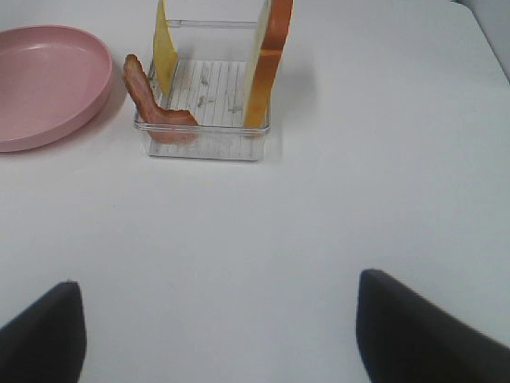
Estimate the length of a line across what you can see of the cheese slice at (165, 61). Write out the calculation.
Physical size ≈ 9.2 cm
Opposite edges: (165, 15), (165, 95)
Apparent size = 95 - 15 = 80 px
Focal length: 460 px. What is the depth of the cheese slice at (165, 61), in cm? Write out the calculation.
Depth = focal length * physical size / apparent size = 460 * 9.2 / 80 = 52.9 cm
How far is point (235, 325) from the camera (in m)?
0.366
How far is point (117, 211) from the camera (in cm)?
44.0
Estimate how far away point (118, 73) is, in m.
0.576
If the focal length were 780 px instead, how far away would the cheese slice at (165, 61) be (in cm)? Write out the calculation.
Depth = focal length * physical size / apparent size = 780 * 9.2 / 80 = 89.7 cm
